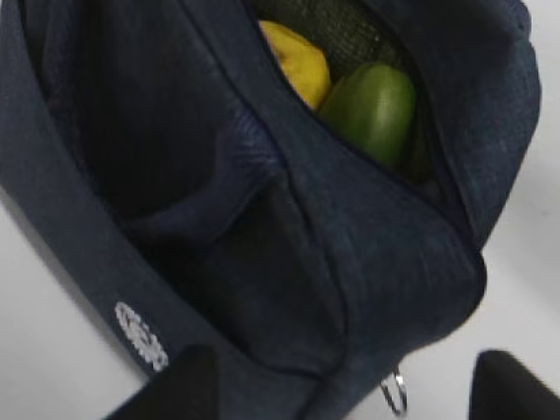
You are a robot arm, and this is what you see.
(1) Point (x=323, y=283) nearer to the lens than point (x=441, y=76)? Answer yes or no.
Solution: yes
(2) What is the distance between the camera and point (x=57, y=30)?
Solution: 23.2 centimeters
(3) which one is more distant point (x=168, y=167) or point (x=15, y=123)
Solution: point (x=15, y=123)
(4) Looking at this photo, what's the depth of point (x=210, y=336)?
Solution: 21.8 centimeters
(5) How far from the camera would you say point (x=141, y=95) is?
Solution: 21.9 centimeters
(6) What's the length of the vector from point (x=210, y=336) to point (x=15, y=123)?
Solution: 13.0 centimeters
